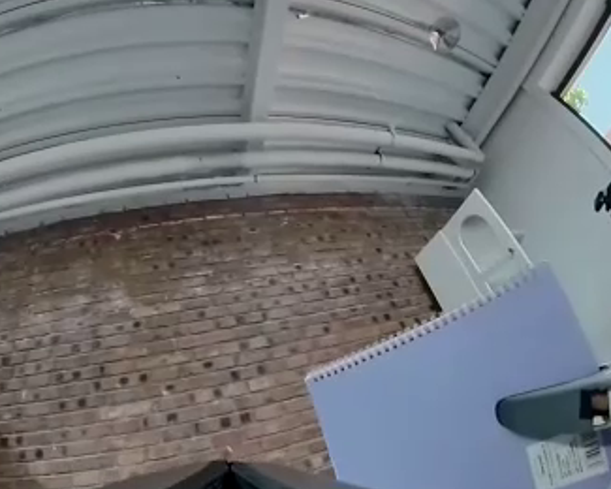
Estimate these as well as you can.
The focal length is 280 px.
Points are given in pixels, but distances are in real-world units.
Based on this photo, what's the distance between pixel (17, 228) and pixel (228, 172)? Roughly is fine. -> About 1.3 m.
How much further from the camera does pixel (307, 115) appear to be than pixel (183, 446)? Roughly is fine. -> About 1.0 m.
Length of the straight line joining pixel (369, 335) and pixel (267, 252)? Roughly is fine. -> About 0.7 m.
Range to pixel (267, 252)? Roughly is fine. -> About 1.5 m.
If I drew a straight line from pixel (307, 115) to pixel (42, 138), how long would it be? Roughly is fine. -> About 1.6 m.
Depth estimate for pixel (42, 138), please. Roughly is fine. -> About 1.2 m.
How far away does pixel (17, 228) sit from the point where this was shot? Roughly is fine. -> About 1.1 m.
